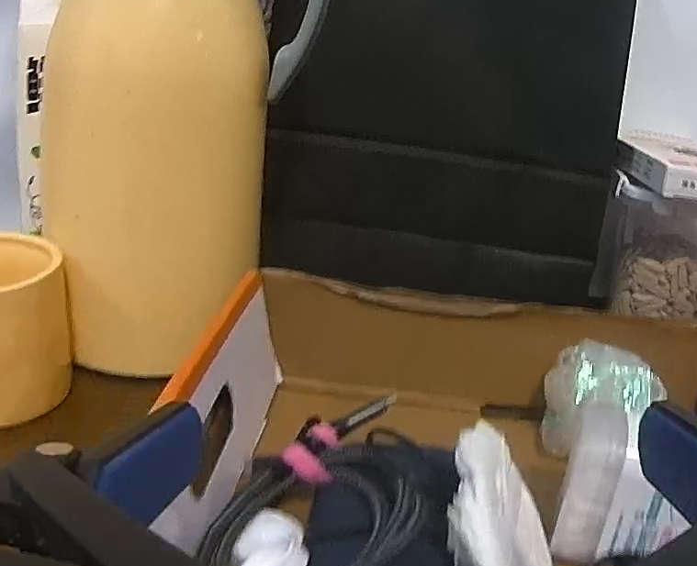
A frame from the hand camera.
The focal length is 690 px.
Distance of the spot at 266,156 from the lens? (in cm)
49.2
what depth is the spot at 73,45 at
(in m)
0.333
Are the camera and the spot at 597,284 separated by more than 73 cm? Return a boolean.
false
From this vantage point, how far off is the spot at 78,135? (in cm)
34.5
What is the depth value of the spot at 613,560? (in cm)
24.3
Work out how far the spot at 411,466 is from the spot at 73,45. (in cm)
27.3
